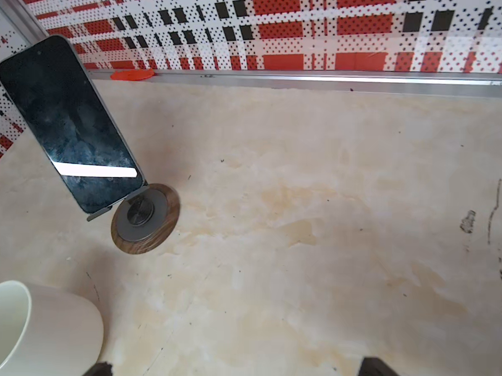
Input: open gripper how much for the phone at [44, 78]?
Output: about 71 mm
